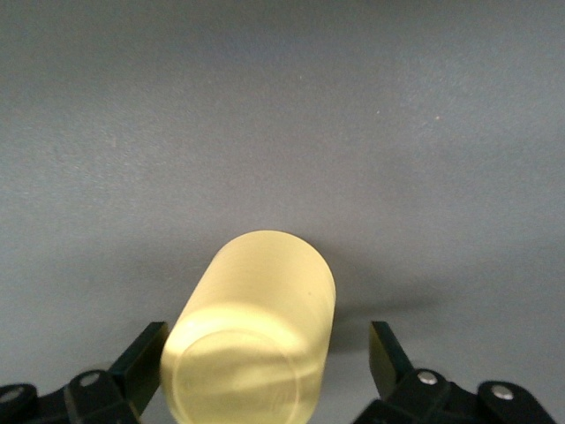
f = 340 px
**Question:** Please tell me the depth of point x=214, y=221 as seen from the camera.
1: 8.8 centimetres
2: 1.9 centimetres
3: 19.1 centimetres
4: 4.0 centimetres
**Answer:** 3

**Question:** What depth does the camera see point x=358, y=204 at?
1: 18.6 centimetres
2: 31.3 centimetres
**Answer:** 1

**Question:** How far is it from point x=358, y=204 over to point x=238, y=408?
1: 16.3 centimetres
2: 32.8 centimetres
3: 23.2 centimetres
4: 11.5 centimetres
**Answer:** 4

**Question:** Is it point x=238, y=408 or point x=521, y=168 that's closer to the camera?
1: point x=521, y=168
2: point x=238, y=408
**Answer:** 2

**Question:** In this image, is point x=420, y=266 over 40 centimetres away from the camera?
1: Yes
2: No
**Answer:** 2

**Question:** What's the depth to point x=2, y=152?
1: 19.1 centimetres
2: 86.7 centimetres
3: 40.7 centimetres
**Answer:** 1

**Question:** Please estimate how far point x=420, y=266 lies from point x=253, y=98.
1: 28.8 centimetres
2: 42.9 centimetres
3: 12.9 centimetres
4: 19.3 centimetres
**Answer:** 3

